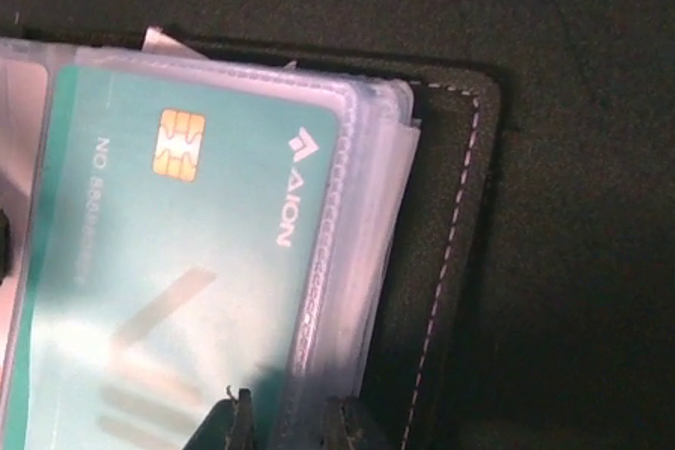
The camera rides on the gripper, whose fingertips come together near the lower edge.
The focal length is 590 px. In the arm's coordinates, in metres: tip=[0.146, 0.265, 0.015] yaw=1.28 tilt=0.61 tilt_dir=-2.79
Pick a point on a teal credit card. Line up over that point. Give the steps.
Teal credit card: at (179, 206)
Going straight down, the gripper lands at: (289, 429)
Offset right in the image ≈ -0.017 m
Offset up in the image ≈ 0.037 m
Image right, in the arm's axes = (cos(yaw), sin(yaw)) = (cos(1.28), sin(1.28)) = (0.287, 0.958)
Image up, in the arm's axes = (-sin(yaw), cos(yaw)) = (-0.958, 0.287)
Move = offset right × image right + offset up × image up = -0.017 × (0.287, 0.958) + 0.037 × (-0.958, 0.287) = (-0.040, -0.006) m
Goal = tip + move = (0.146, 0.265) + (-0.040, -0.006) = (0.106, 0.259) m
Distance to move = √((-0.040)² + (-0.006)²) = 0.040 m
Lined up before the move (within 0.02 m)? 0.040 ≥ 0.02, so no
